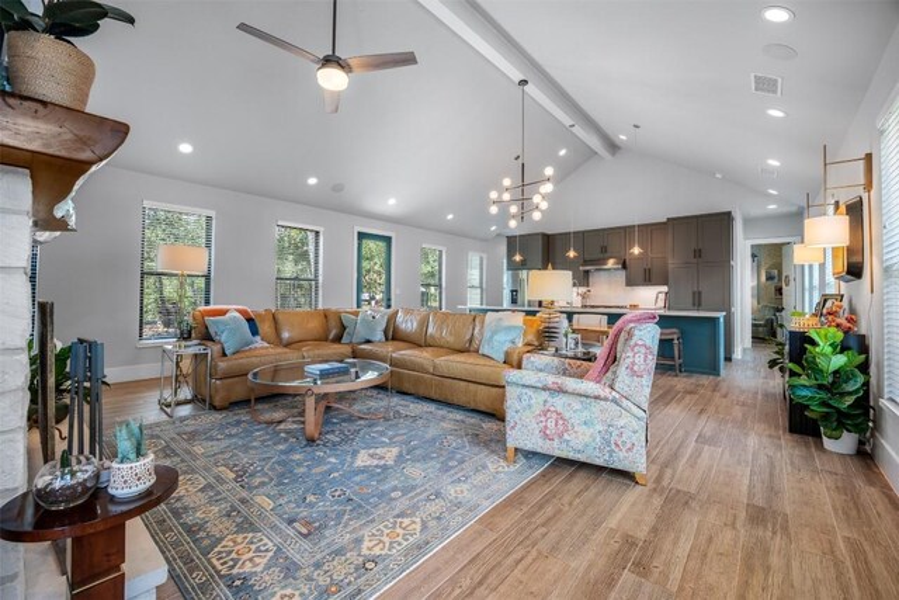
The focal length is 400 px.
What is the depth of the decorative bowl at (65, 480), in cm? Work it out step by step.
Endpoints: (33, 481), (99, 481)
Real size ≈ 16.1 cm
Size in pixels = 99 − 33 = 66 px
Distance from the camera = focal length × real size / size in pixels = 400 × 16.1 / 66 = 97.6 cm
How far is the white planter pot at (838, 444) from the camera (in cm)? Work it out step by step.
Endpoints: (821, 441), (859, 444)
Real size ≈ 27.2 cm
Size in pixels = √((859 − 821)² + (444 − 441)²) = 38 px
Distance from the camera = focal length × real size / size in pixels = 400 × 27.2 / 38 = 286.3 cm
